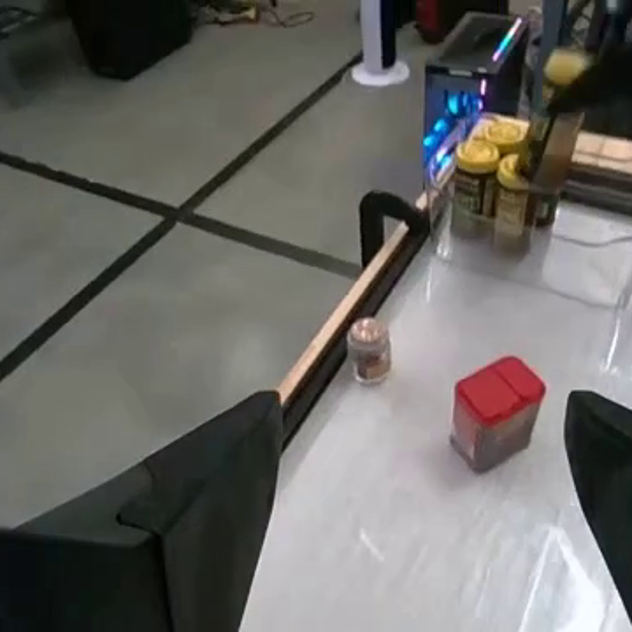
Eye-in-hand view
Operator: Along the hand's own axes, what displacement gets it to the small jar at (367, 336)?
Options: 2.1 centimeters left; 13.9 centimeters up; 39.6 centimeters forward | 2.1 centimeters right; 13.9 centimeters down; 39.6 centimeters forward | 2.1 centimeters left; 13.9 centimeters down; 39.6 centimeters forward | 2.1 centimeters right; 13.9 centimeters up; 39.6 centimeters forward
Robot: 2.1 centimeters left; 13.9 centimeters down; 39.6 centimeters forward
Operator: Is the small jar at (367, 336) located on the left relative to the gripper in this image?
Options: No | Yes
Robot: Yes
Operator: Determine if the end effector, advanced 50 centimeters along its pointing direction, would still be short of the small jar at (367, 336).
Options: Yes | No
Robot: No
